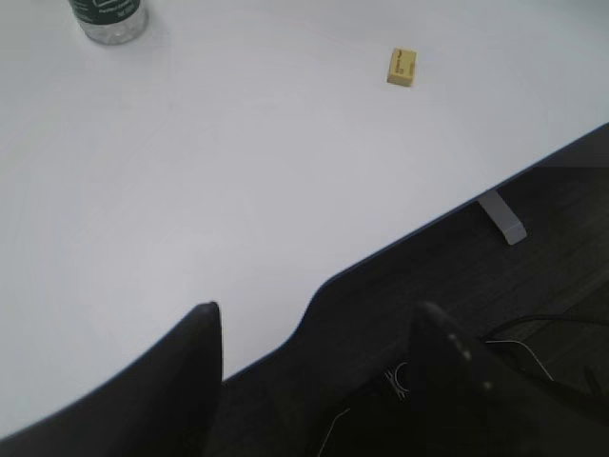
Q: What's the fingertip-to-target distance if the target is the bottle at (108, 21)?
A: Distance is 37.2cm.
